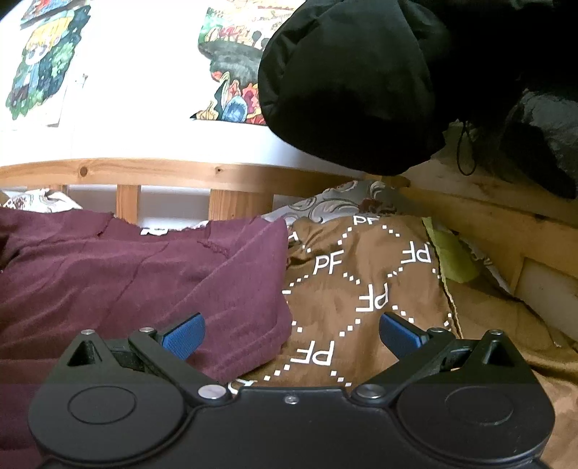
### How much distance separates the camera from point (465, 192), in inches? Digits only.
15

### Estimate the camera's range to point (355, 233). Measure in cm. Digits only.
28

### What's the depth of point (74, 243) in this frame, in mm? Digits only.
296

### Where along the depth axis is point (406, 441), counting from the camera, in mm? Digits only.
38

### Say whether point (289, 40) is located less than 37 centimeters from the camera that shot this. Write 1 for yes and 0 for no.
1

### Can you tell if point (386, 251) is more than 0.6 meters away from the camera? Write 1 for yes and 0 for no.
0

